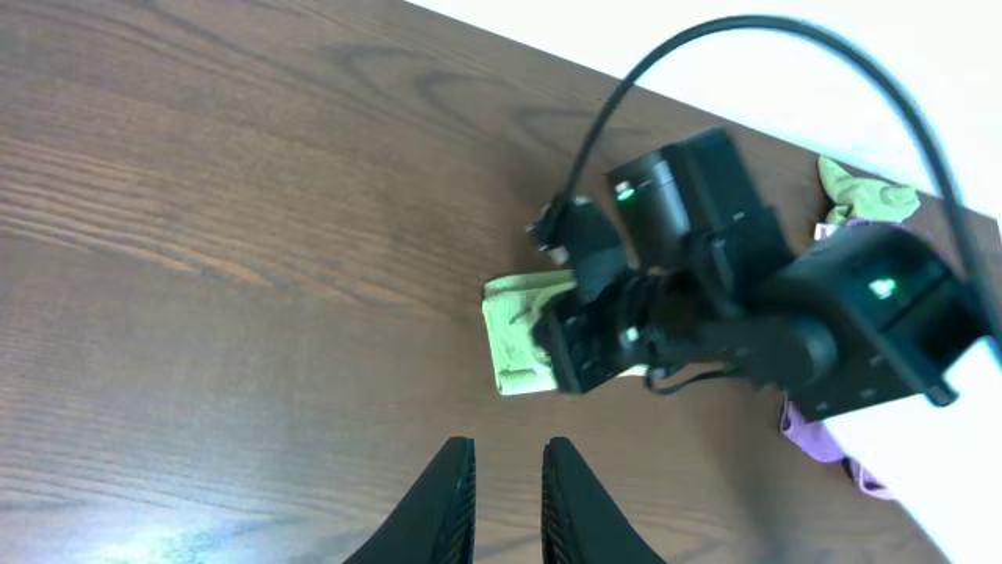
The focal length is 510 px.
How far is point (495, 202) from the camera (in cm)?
54.3
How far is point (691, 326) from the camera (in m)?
0.271
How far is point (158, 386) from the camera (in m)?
0.396
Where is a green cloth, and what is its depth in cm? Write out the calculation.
Position in the image: (868, 198)
Opposite edges: (825, 191), (911, 186)
Apparent size = sqrt((911 - 825)**2 + (191 - 186)**2) = 86 px
Real size ~ 11.8 cm
Distance = focal length * real size / apparent size = 510 * 11.8 / 86 = 70.0 cm
